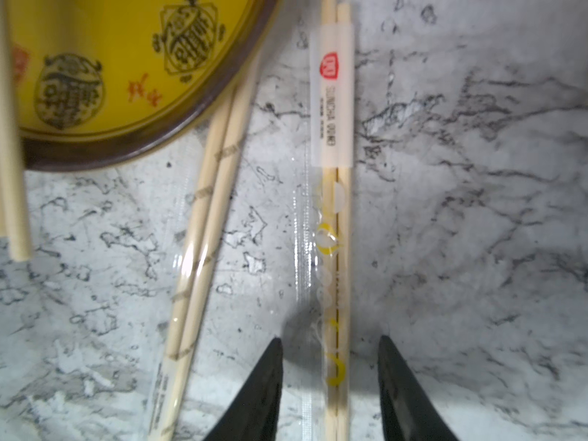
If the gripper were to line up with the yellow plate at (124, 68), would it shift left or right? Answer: Left.
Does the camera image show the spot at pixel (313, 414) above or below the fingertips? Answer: Below.
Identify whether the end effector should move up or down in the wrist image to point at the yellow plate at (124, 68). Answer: Up.
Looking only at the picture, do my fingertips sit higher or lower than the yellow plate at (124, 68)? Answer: Lower.
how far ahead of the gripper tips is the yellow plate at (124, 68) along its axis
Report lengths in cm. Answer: 2.6 centimetres.
